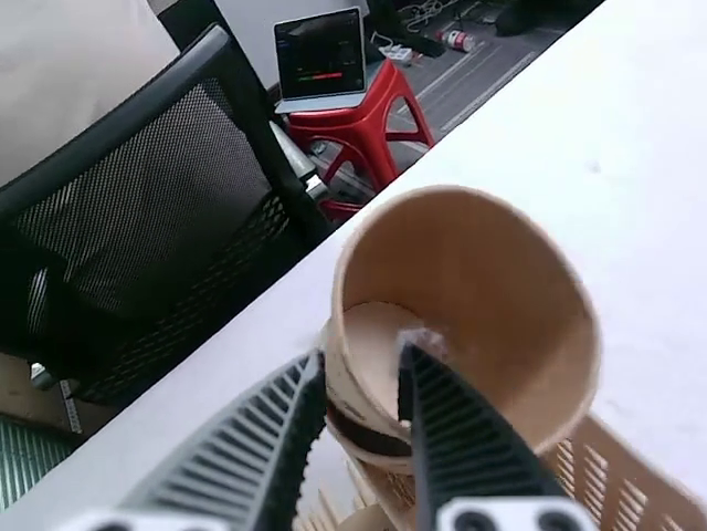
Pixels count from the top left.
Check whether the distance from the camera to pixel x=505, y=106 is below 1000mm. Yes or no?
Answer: yes
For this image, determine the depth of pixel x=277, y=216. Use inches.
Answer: approximately 30.6in
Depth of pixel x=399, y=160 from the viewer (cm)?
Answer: approximately 177.3cm
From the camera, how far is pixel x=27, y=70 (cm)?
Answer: approximately 53.6cm
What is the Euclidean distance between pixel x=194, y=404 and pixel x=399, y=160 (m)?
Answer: approximately 1.445m
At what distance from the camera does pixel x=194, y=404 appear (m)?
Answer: approximately 0.451m
